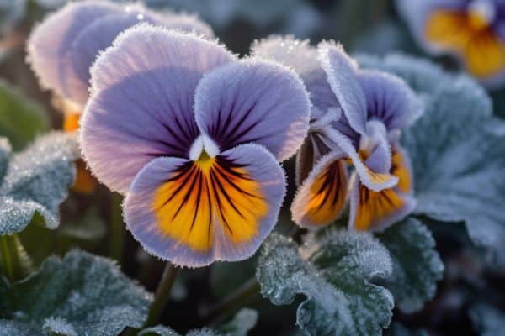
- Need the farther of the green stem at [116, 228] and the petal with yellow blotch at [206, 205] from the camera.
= green stem
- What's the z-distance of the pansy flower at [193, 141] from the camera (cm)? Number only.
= 29.3
